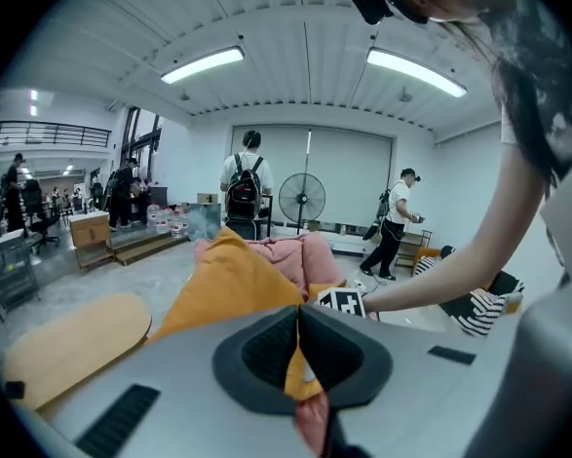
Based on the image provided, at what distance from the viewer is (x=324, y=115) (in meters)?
2.351

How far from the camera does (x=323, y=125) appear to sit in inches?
99.07

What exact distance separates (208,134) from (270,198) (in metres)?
2.192

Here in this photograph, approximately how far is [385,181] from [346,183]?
84.1cm

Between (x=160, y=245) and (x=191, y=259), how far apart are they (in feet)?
2.738

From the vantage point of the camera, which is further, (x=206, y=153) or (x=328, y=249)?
(x=206, y=153)

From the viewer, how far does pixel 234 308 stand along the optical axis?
0.300 meters

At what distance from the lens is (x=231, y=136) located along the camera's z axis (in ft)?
9.657

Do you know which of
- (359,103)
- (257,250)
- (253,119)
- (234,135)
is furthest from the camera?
(234,135)

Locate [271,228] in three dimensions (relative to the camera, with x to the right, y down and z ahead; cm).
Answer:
(-30.6, -1.1, 304.8)

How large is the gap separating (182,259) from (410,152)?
4544 millimetres

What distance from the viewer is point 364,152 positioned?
2538 millimetres

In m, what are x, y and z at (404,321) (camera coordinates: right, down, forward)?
(1.207, 0.941, 1.071)

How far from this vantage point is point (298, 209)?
7.697ft

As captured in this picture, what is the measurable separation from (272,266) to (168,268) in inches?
82.16

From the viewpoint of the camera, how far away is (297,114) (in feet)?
8.010

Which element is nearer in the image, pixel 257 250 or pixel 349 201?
pixel 257 250

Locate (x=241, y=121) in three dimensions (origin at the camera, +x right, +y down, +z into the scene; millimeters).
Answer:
(-964, -2272, 2670)

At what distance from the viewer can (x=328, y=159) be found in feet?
8.899

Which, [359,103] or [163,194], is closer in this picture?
[359,103]

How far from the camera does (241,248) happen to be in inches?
17.31

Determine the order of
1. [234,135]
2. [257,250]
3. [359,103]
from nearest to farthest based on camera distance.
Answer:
[257,250] < [359,103] < [234,135]

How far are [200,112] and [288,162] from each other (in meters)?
2.445
